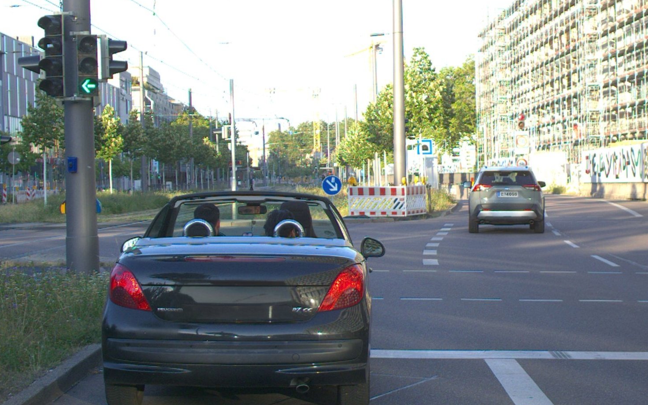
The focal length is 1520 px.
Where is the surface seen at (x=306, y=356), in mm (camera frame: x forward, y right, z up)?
(9045, -104, -915)

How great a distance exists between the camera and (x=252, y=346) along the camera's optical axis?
9.00m

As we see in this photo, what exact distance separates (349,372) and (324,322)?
13.1 inches

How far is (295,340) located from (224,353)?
16.7 inches

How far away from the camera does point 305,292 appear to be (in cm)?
912

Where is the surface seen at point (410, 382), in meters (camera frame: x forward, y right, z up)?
(10.96, 0.62, -1.30)

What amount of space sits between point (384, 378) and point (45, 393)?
2.70m

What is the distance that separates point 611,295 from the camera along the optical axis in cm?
1851

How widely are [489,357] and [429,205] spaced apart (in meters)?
36.8

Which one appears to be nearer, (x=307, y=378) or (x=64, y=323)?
(x=307, y=378)

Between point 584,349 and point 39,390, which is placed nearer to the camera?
point 39,390

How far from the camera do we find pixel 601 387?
426 inches

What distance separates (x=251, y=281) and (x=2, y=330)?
3090 mm

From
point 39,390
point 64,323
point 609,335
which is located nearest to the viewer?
point 39,390

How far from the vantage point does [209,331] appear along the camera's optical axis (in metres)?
9.03

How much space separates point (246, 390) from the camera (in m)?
9.07

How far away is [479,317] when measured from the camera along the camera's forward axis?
15656 mm

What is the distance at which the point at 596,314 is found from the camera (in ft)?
52.8

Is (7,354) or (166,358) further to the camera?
(7,354)

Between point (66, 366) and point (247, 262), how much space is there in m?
2.33

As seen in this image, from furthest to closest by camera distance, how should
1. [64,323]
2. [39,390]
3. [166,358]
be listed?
[64,323], [39,390], [166,358]

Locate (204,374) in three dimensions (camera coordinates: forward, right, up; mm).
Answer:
(9116, -718, -1026)

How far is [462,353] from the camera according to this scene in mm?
12669
